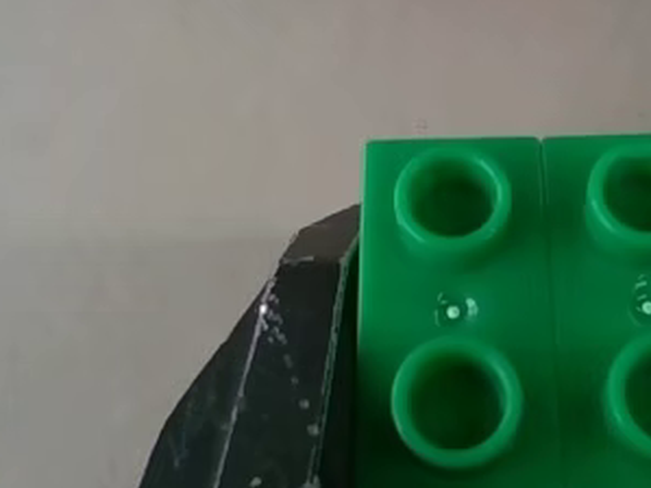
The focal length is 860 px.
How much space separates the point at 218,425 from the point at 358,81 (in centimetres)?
7.9

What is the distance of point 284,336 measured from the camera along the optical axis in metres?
0.073

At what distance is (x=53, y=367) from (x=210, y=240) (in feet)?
0.088

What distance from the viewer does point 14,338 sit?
0.419 feet

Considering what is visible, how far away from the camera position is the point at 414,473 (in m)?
0.069

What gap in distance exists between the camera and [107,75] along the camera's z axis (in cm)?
14.1

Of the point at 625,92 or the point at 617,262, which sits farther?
the point at 625,92

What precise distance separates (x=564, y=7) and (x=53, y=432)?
0.325 feet

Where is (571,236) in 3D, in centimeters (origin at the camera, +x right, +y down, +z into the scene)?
(2.1, -0.1, 7.3)

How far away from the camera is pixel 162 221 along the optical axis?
0.431 feet

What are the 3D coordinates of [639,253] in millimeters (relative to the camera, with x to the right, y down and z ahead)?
(26, 1, 69)

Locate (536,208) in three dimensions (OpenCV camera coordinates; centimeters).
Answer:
(1.9, -0.3, 7.4)

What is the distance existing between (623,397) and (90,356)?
81mm

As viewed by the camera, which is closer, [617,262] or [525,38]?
[617,262]

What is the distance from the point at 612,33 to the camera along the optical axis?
0.132m

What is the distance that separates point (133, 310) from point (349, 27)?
0.055 metres

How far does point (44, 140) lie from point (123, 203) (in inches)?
0.68

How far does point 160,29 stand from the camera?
143 millimetres

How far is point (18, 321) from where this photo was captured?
0.128 m

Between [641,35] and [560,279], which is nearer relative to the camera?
[560,279]

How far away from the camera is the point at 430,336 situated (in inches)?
2.82
